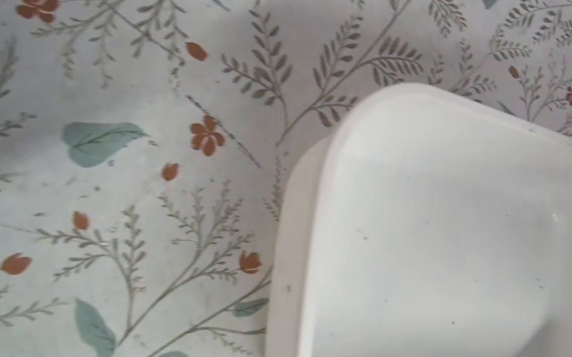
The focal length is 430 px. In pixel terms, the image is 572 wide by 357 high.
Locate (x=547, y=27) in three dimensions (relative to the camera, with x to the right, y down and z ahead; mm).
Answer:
(175, -94, 287)

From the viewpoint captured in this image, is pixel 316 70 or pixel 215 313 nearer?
pixel 215 313

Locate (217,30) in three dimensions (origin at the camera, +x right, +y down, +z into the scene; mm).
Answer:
(-30, -62, 204)

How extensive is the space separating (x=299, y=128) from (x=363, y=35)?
0.06 meters

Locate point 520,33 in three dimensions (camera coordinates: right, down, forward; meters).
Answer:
(0.152, -0.087, 0.277)

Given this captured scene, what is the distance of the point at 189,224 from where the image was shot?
0.619 feet

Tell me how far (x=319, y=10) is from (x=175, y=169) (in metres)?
0.10

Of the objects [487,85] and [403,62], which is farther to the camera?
[487,85]

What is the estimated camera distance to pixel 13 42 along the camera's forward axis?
0.17 metres

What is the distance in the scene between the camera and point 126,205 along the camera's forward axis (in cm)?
18.0

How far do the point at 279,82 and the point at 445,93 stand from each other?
7.8 centimetres

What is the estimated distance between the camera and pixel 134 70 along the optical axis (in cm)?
18.9

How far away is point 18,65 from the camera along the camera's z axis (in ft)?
0.57

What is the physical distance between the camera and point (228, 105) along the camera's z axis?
0.660 feet

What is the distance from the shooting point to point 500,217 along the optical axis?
0.848ft

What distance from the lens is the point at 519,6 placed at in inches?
10.95

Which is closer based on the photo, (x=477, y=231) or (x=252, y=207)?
(x=252, y=207)

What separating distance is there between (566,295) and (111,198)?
0.949ft

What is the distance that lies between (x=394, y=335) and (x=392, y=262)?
0.125 feet

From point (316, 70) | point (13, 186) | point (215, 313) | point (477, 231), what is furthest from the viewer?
point (477, 231)

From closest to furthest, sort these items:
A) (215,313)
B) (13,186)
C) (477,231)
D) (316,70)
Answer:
(13,186)
(215,313)
(316,70)
(477,231)

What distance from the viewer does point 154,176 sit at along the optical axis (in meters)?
0.18

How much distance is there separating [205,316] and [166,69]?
0.10 m
